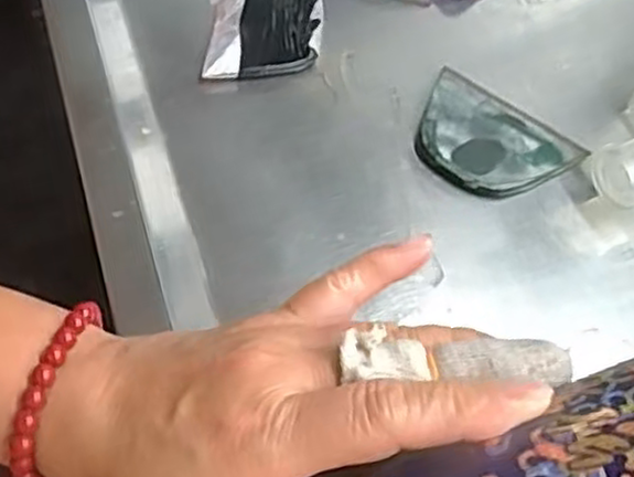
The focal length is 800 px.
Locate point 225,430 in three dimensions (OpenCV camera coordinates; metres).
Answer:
(-0.026, 0.054, 0.224)

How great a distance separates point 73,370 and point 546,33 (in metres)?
0.343

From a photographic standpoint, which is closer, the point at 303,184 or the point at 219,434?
the point at 219,434

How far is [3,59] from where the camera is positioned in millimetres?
1126

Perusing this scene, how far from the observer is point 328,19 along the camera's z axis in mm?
440

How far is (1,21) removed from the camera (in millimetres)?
1190

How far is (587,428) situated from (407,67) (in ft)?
0.855

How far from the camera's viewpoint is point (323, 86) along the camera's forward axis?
423 millimetres

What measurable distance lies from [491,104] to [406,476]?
246 millimetres

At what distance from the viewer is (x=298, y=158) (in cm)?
39.7

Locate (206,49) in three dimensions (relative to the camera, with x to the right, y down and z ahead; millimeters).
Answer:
(-60, -103, 425)

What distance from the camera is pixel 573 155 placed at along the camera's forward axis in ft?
1.333

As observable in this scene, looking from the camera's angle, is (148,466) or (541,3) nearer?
(148,466)

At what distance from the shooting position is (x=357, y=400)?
22.2 cm

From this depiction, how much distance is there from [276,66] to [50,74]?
2.594 feet

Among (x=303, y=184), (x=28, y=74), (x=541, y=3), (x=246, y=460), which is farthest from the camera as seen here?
(x=28, y=74)

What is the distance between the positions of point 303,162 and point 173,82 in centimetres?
8.6

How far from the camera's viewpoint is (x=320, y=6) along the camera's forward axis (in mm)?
440

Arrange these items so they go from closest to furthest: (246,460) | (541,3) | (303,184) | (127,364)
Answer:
1. (246,460)
2. (127,364)
3. (303,184)
4. (541,3)

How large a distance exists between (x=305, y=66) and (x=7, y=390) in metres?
0.244

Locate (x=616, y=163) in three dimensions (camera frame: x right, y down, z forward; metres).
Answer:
(0.136, -0.034, 0.374)

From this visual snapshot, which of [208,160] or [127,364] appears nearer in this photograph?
[127,364]

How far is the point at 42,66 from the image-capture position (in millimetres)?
1114
